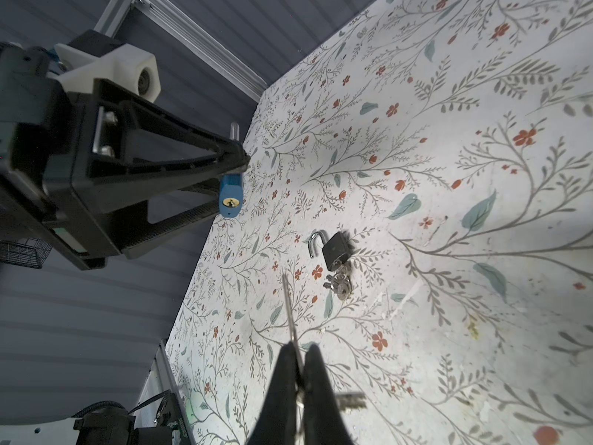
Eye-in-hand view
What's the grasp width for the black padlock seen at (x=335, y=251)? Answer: Close to 3 cm.
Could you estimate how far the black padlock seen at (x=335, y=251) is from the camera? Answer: 27 cm, roughly.
